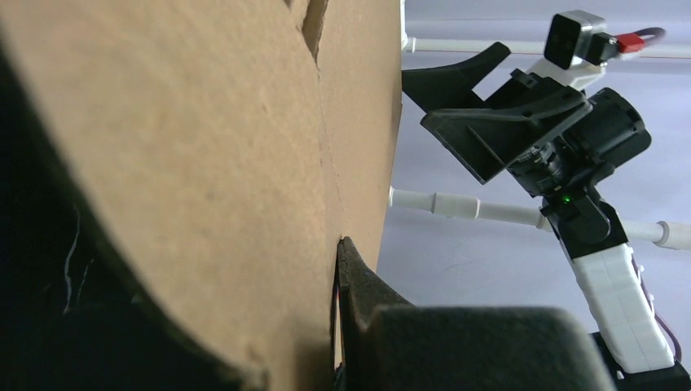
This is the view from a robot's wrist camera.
[request] What's the range from the camera to the surface at (505, 200) (millimetres)?
[reply] Approximately 804 mm.
[request] Which is further off, the surface at (234, 25) or the surface at (177, 338)?
[reply] The surface at (234, 25) is the more distant one.
[request] Give me the difference in range between the surface at (605, 48) and the surface at (363, 269), the first being farther. Give it in millimetres.
[reply] Something like 193 mm.
[request] From the camera, how far is the surface at (512, 40) (millimetres)?
[reply] Estimated at 804 mm.
[request] How far away does the surface at (195, 105) sit from the point where this was shot (millimetres)?
[reply] Somewhere near 53 mm.
